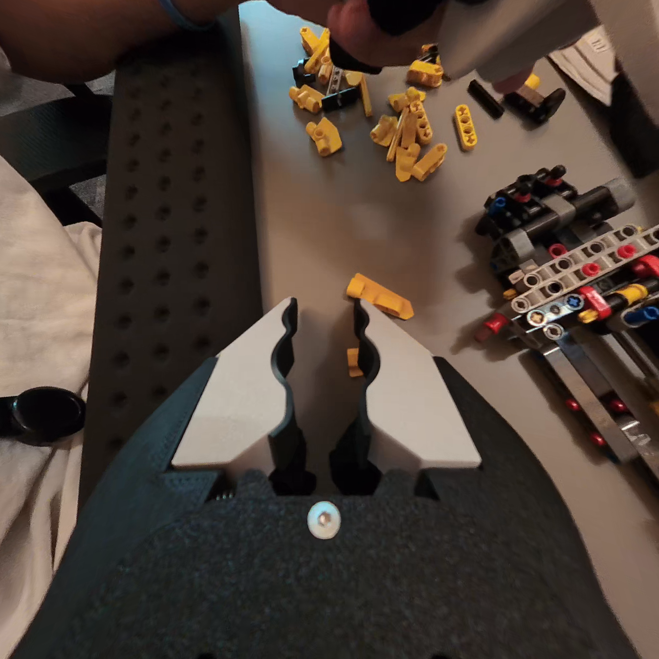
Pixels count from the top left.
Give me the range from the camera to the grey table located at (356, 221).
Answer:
170 mm
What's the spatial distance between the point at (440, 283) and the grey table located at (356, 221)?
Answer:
63 mm
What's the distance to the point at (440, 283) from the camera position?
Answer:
153 mm
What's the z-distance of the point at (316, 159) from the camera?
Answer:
185 mm
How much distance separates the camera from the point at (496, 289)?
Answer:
148 mm
